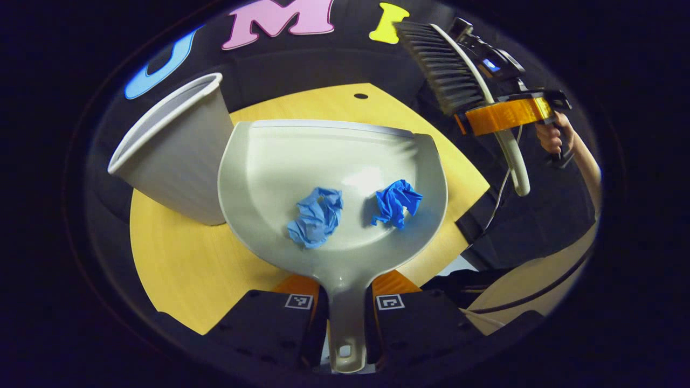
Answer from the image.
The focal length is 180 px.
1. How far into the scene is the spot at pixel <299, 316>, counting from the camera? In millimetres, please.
58 millimetres.
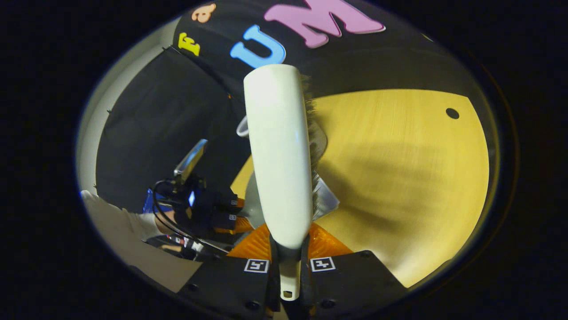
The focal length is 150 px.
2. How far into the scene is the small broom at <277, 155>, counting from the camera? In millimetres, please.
77 millimetres.
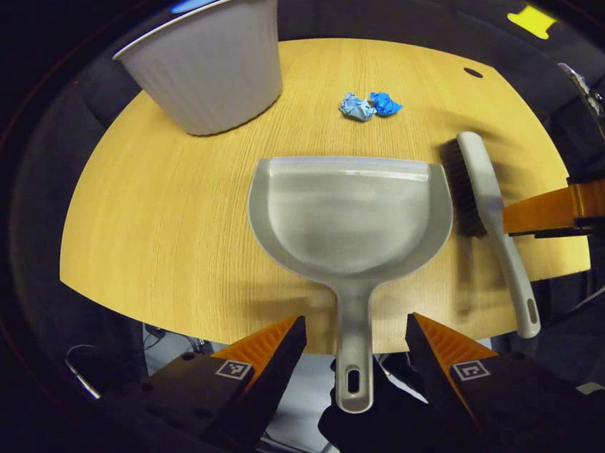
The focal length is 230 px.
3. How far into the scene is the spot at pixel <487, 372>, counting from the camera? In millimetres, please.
45 millimetres.
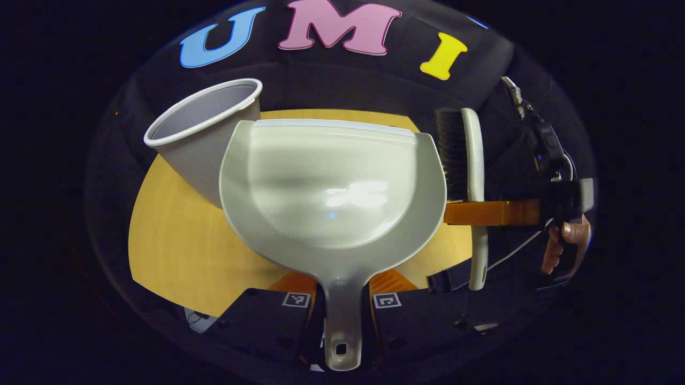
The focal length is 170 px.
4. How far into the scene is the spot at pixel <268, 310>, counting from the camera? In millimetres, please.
56 millimetres.
